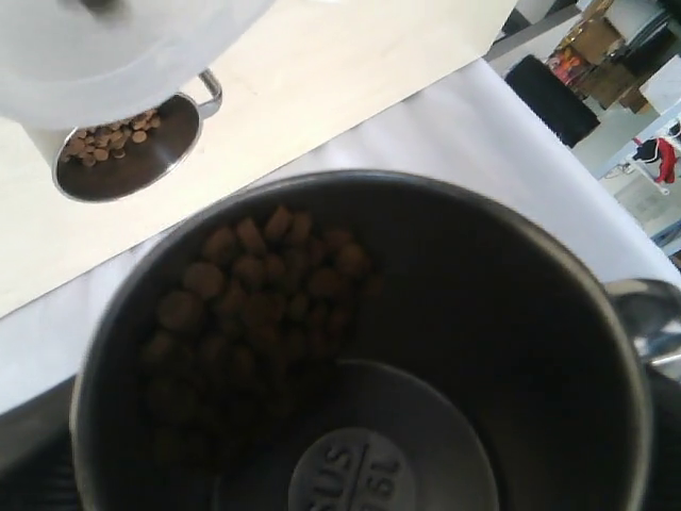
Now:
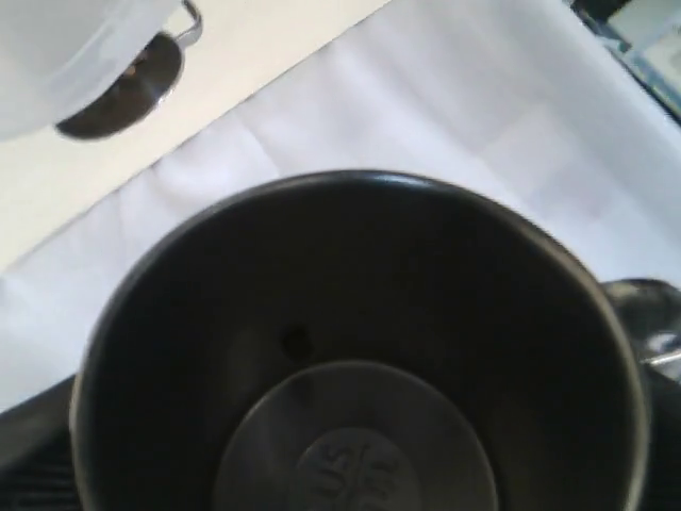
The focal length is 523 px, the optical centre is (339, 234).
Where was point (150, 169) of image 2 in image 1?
[129, 252]
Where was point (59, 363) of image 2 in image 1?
out of view
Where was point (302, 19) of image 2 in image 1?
[302, 116]
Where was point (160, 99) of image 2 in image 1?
[171, 166]
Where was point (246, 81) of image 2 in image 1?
[240, 170]
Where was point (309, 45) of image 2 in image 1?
[304, 142]
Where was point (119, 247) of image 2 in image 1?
[83, 333]
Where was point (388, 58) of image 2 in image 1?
[380, 161]
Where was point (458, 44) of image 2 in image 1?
[446, 154]
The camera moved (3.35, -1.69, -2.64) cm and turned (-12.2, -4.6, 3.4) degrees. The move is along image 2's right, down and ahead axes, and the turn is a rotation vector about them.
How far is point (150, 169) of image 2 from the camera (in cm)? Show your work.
Same point in image 1: (129, 252)
Lens distortion: small
With the camera's turn undone = (129, 252) rotated by (12.2, 4.6, -3.4) degrees = (172, 152)
Disparity in x = 172 − 150 = 22 px
Pixels from centre = 172 − 339 = -167 px
Depth = (focal length × move right − pixels from centre × move ahead) ÷ disparity = (523 × 3.35 − (-167) × (-2.64)) ÷ 22 = (1752.05 − 440.88) ÷ 22 = 1311.17 ÷ 22 = 59.6 cm
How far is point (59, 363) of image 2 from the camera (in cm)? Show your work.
Same point in image 1: out of view, so can't triangulate
Estimated depth ≈ 52.5 cm
